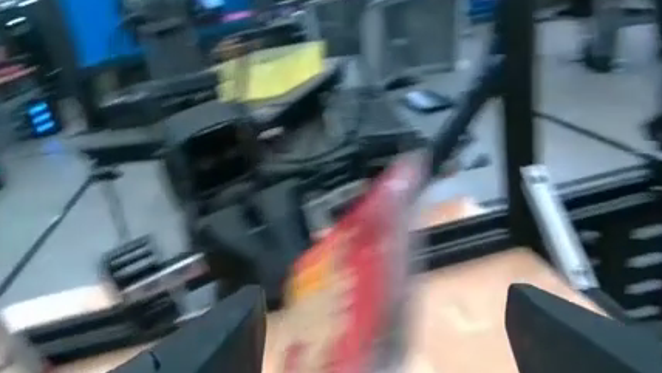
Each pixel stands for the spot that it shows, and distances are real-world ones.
dist the spot at (639,136) to the spot at (517,350): 357cm
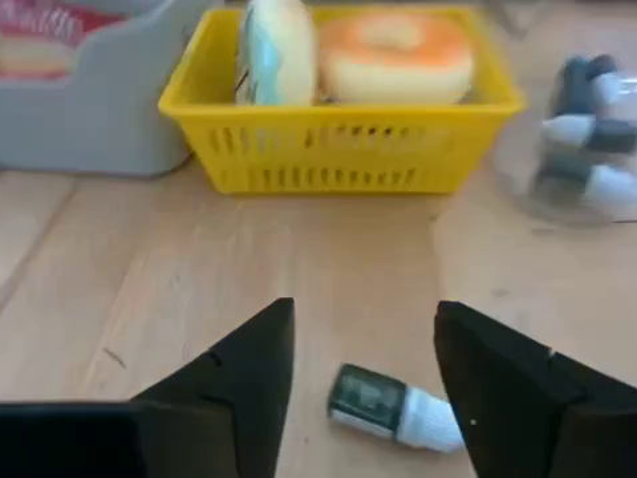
dist the doughnut @ (397,53) to the bottle @ (396,404): 15cm
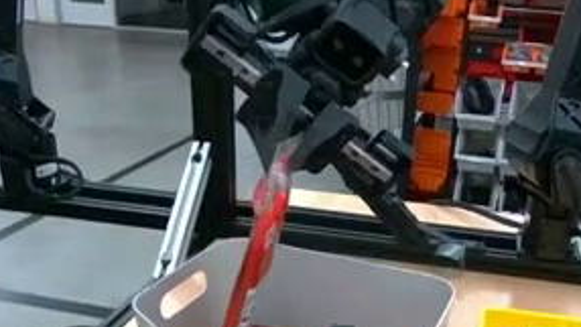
dist the spot at (445,187) to the spot at (124,269): 128cm
